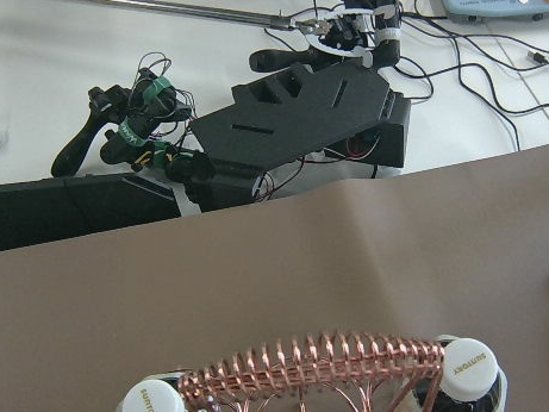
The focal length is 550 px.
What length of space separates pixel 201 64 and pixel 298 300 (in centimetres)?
52.2

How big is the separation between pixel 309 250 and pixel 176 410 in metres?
0.317

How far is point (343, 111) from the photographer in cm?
66.5

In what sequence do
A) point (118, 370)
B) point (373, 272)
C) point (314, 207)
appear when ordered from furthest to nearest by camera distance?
point (314, 207), point (373, 272), point (118, 370)

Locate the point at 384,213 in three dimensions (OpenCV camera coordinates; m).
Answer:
(0.120, 0.009, 0.604)

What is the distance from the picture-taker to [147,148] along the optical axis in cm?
76.5

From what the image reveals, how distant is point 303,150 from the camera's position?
24.75 inches

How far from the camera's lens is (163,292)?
0.564m

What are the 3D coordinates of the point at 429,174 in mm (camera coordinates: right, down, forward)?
(177, -36, 633)

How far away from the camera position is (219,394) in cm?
18.8

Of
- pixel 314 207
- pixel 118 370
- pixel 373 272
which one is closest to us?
pixel 118 370

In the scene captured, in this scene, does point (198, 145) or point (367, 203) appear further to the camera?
point (198, 145)

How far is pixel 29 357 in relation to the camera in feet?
1.744

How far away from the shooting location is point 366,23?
848 millimetres

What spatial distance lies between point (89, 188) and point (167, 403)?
369mm

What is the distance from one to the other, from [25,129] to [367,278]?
1.965ft

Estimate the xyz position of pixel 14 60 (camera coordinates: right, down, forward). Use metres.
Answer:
(-0.442, -0.248, 0.967)

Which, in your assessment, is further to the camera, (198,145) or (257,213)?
(198,145)

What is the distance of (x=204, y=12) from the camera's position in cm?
86.6

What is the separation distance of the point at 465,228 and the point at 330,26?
1.285 ft

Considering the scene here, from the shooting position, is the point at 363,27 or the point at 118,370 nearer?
the point at 118,370

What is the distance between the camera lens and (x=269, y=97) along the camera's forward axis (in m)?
0.709

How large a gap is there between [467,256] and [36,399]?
44.1 cm
